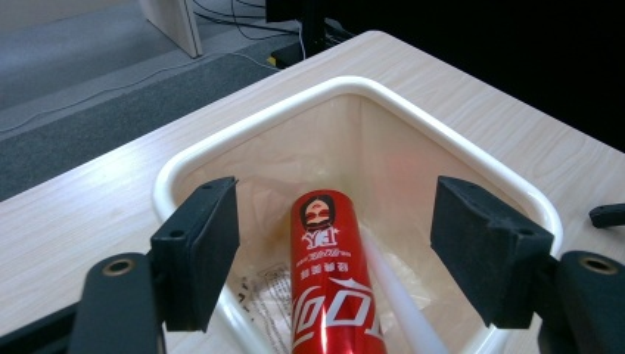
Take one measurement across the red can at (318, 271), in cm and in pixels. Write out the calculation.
Real size ~ 5.2 cm
Edges: (291, 272), (367, 271)
Size in the image = sqrt((367 - 291)**2 + (272 - 271)**2) = 76 px
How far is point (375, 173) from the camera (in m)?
0.256
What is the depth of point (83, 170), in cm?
34.4
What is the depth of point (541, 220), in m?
0.158
